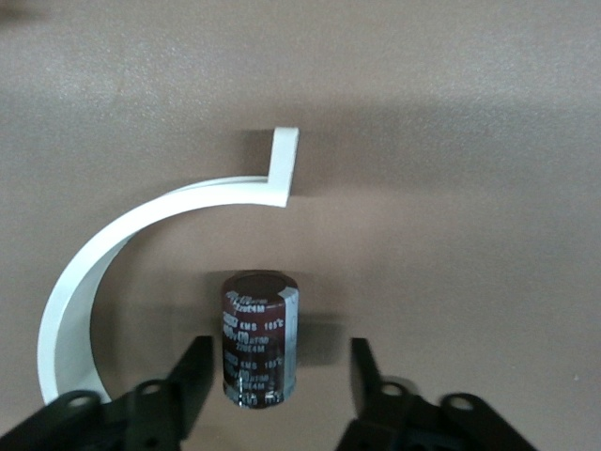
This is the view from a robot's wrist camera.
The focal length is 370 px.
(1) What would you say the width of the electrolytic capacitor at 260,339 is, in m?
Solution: about 0.028 m
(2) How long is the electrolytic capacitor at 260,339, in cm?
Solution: about 5.4 cm
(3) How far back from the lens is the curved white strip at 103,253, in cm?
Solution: about 12.4 cm
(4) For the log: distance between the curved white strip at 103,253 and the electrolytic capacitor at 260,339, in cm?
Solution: about 6.2 cm
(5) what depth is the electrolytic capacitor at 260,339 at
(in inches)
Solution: about 5.2 in
